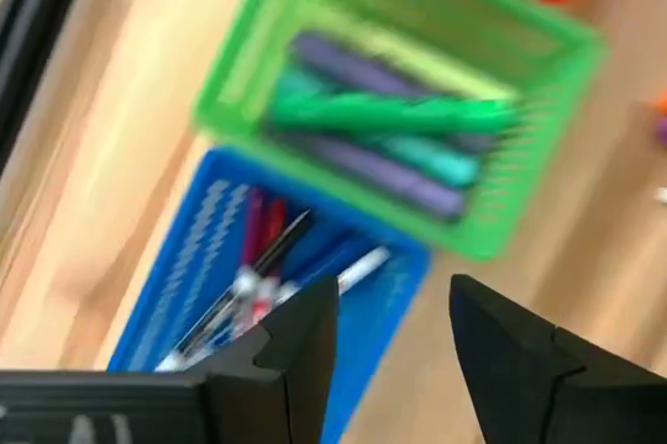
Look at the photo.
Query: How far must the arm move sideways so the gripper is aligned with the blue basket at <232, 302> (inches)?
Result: left by 3.3
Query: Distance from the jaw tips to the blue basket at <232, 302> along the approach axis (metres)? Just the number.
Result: 0.096
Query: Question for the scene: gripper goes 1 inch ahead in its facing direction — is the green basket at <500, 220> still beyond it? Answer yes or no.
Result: yes
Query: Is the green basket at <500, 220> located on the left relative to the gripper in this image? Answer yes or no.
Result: no
